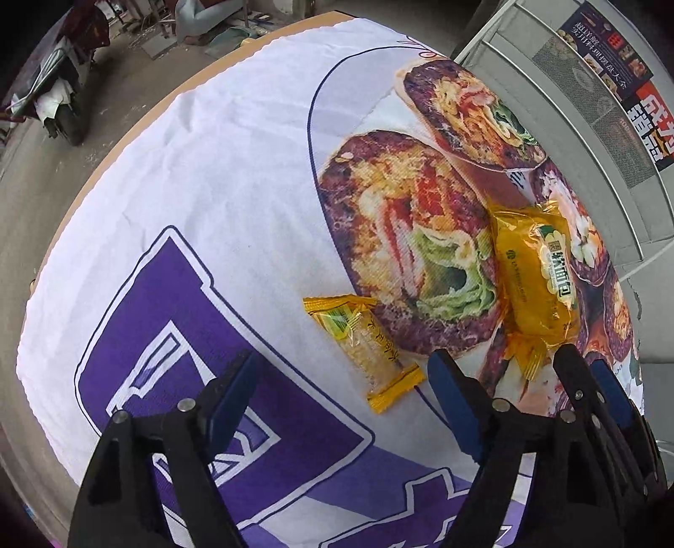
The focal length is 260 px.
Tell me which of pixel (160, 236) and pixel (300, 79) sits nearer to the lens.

pixel (160, 236)

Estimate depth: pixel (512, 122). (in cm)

16.7 cm

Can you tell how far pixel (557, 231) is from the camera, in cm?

11.2 cm

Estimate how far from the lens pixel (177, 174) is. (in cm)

13.2 cm

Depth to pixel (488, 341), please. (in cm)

14.0 cm

